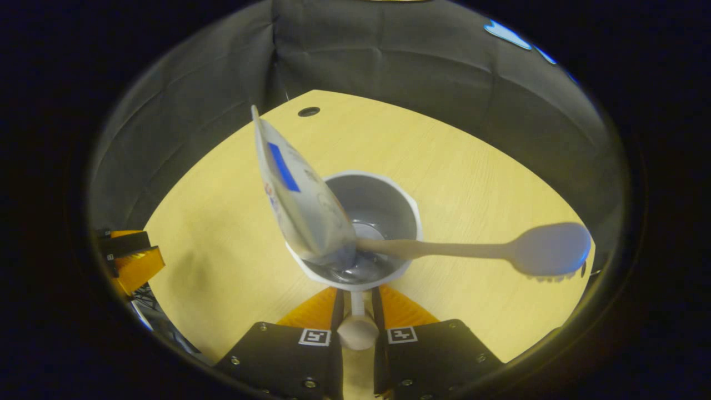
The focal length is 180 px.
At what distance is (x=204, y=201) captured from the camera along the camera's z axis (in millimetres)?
234

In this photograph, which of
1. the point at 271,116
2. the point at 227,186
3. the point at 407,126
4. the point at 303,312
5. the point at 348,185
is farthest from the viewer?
the point at 271,116

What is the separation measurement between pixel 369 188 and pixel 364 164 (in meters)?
0.135

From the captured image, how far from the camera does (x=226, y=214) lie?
0.716ft

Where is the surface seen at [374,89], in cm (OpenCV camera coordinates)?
(5.1, -36.4, 39.9)

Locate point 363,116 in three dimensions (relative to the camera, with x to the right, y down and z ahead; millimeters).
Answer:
(15, -209, 335)

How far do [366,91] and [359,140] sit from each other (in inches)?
11.05

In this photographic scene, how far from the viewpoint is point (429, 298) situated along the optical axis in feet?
0.508

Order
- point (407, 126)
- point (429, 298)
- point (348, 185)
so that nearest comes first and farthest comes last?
1. point (348, 185)
2. point (429, 298)
3. point (407, 126)

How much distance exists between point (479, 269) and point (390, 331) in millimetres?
168

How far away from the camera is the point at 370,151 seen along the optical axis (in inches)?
10.64

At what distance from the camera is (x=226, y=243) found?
19.3 cm

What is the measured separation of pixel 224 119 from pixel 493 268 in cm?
87.1

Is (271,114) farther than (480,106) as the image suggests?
Yes

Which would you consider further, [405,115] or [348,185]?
[405,115]

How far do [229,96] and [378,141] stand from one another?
0.602 metres

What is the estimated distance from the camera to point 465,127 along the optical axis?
0.340 metres

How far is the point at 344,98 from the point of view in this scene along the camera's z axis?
0.396m

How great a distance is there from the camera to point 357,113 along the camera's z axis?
344mm

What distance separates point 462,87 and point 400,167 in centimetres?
28.8

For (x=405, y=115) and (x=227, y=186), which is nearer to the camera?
(x=227, y=186)

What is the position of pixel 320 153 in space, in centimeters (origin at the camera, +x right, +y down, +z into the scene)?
(-5.7, -9.2, 27.1)

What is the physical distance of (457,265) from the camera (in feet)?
0.566
